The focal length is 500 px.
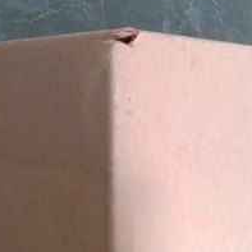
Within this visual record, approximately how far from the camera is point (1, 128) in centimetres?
9.2

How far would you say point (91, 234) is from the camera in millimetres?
80

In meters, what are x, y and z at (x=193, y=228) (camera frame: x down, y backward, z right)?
(0.021, -0.102, 0.014)

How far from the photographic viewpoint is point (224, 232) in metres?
0.114

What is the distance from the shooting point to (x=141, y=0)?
158 millimetres

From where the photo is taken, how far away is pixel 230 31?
221mm

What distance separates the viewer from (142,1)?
159mm

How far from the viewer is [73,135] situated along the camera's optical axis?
0.081 m

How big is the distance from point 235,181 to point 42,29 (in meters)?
0.057

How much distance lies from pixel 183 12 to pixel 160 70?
10.2 cm

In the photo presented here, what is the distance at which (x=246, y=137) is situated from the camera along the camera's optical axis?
11.8 centimetres

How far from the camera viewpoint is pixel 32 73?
0.086 meters

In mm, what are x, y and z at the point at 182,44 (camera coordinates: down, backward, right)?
(-15, -93, 10)

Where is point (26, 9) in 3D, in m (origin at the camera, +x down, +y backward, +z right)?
(-0.026, -0.116, -0.023)
